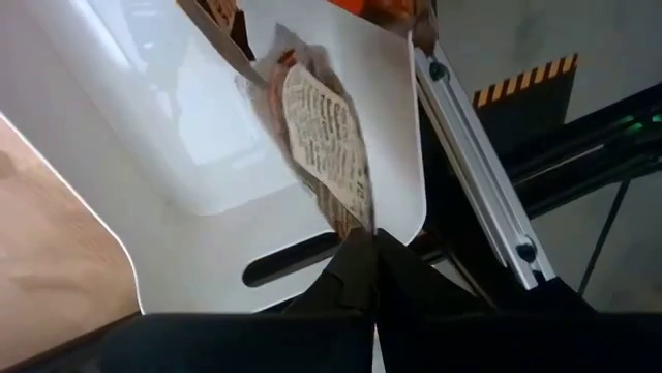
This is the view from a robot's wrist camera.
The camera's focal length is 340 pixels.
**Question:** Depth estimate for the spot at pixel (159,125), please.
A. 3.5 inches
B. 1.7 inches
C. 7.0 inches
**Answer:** C. 7.0 inches

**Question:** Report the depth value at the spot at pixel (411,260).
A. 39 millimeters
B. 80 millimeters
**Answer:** B. 80 millimeters

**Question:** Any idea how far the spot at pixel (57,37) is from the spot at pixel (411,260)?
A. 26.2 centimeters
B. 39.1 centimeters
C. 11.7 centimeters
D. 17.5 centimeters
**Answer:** D. 17.5 centimeters

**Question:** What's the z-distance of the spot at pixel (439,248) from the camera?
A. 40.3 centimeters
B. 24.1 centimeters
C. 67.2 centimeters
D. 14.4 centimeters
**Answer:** B. 24.1 centimeters

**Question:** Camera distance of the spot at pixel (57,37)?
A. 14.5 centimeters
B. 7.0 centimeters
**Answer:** A. 14.5 centimeters

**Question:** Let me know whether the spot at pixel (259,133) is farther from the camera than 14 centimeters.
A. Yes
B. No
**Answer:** A. Yes

